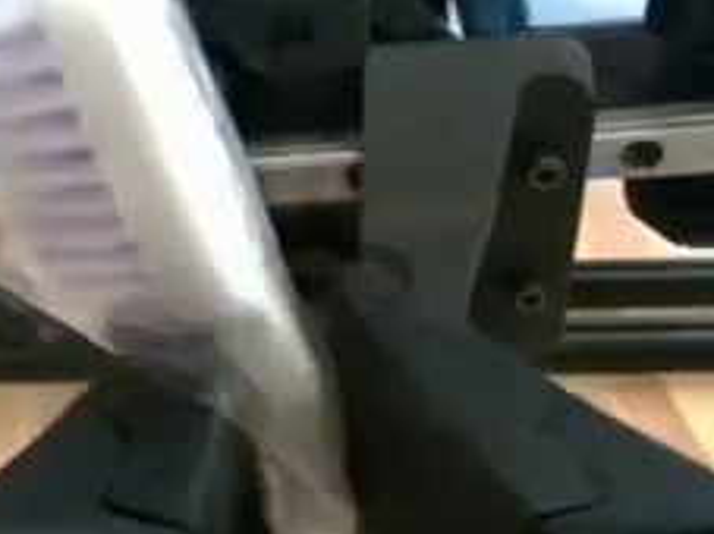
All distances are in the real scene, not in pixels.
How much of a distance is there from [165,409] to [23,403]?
429 mm

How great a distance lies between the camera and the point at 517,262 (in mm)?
152

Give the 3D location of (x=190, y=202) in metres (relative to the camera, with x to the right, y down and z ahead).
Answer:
(-0.014, -0.005, 0.084)

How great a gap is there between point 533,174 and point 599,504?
0.280 ft

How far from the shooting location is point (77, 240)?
3.36 inches

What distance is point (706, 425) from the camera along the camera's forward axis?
49.7 cm

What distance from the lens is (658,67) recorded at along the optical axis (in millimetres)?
160

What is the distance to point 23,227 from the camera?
8.5cm

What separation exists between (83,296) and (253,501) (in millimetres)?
24

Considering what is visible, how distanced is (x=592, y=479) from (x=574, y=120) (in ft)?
0.269

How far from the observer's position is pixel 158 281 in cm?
8.7

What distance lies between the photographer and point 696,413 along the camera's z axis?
0.503 metres

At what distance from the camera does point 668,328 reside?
534mm

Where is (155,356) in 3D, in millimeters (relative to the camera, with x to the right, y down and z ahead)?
(-16, 7, 82)

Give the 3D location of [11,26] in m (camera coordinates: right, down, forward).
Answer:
(-0.028, -0.019, 0.078)

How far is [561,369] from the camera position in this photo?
51.8 cm

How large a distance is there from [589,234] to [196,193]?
538 mm
